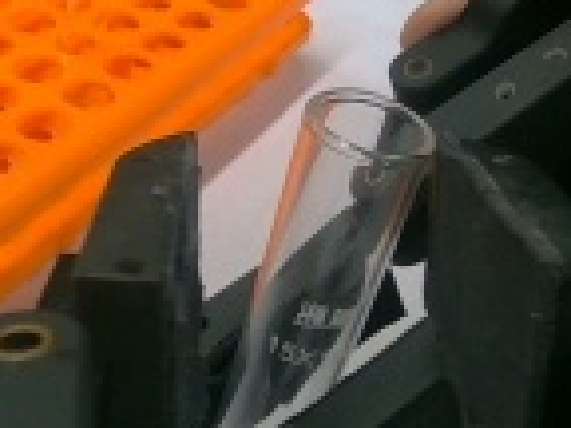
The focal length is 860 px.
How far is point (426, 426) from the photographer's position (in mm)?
116

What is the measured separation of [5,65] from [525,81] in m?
0.205

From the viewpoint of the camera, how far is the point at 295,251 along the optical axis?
9.8cm

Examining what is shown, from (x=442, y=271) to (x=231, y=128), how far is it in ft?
0.890

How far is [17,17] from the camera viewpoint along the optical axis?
317 millimetres

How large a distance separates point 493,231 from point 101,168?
210mm

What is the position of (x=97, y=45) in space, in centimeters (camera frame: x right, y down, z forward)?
(-6.9, -6.2, 31.1)

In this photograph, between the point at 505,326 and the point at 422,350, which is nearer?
the point at 505,326

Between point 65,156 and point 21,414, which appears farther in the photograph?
point 65,156

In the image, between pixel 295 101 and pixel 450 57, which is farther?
pixel 295 101

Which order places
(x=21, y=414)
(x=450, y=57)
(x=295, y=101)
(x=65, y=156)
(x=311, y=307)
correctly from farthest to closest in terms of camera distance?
(x=295, y=101), (x=65, y=156), (x=450, y=57), (x=311, y=307), (x=21, y=414)

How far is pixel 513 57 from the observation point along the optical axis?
0.140 m

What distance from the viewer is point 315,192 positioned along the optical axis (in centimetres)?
9.5

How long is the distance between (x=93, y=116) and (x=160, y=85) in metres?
0.032

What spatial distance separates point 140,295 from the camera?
0.242 ft

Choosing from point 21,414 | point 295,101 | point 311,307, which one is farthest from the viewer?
point 295,101

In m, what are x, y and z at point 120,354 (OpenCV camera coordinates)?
(-0.015, 0.012, 0.075)

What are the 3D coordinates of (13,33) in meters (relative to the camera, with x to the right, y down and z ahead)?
(-0.099, -0.066, 0.306)

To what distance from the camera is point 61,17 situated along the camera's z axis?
31.9 centimetres

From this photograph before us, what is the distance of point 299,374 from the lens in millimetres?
120

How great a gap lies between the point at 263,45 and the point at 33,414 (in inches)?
12.18

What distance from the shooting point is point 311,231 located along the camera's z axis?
0.315 ft

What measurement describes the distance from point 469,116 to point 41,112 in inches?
6.98
